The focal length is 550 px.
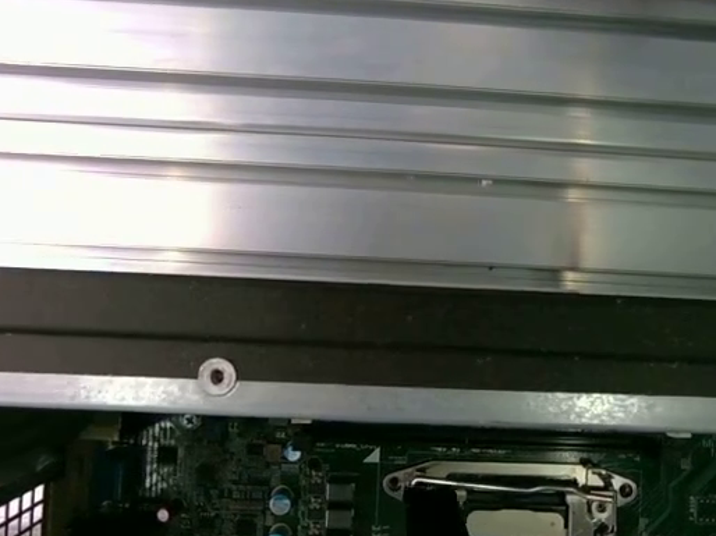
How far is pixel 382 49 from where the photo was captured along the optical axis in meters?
0.26

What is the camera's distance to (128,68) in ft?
0.84

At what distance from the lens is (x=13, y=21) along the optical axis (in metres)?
0.26

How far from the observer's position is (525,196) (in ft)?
0.84

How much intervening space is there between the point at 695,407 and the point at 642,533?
181 mm

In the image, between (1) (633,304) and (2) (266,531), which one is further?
(2) (266,531)

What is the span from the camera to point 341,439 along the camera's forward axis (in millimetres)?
218

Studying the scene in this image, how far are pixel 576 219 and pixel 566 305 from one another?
0.652 feet

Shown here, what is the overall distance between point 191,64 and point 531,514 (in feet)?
0.79

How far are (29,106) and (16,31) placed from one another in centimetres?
3.4

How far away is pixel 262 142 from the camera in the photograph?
25.5cm

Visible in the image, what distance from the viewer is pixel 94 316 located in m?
0.07

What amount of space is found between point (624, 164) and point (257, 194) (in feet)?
0.56

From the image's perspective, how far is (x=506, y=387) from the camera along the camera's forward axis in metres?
0.07

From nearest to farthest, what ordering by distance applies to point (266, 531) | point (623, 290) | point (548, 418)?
point (548, 418) → point (266, 531) → point (623, 290)

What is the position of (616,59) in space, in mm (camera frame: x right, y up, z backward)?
(121, 98, -254)

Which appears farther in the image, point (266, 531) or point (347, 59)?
point (347, 59)

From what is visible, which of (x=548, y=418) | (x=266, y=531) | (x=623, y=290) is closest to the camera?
(x=548, y=418)

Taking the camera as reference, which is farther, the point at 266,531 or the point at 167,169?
the point at 167,169

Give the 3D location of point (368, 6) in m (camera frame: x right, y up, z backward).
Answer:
(0.005, 0.120, -0.256)

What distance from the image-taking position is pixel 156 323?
7.4 centimetres

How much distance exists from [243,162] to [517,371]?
0.21 metres

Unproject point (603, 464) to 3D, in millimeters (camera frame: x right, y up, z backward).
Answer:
(100, -80, -216)
